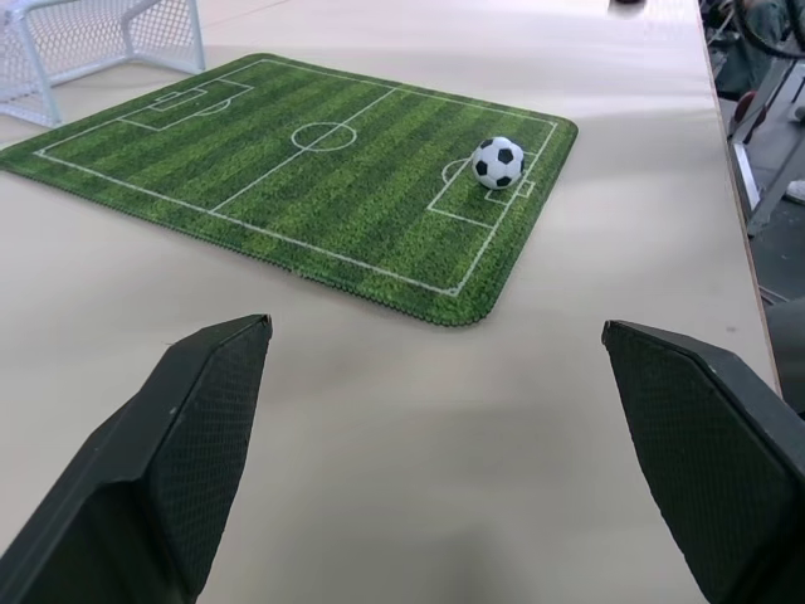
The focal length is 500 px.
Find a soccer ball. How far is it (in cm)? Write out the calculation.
Location: (498, 160)
Endpoints: (479, 181), (516, 145)
Span in the image = √((516 − 479)² + (181 − 145)²) = 52 px
Real span ≈ 2.2 cm
Depth = focal length × real span ÷ span in the image = 500 × 2.2 ÷ 52 = 21.2 cm
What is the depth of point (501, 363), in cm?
14.9
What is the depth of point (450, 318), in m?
0.160
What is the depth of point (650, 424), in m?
0.085
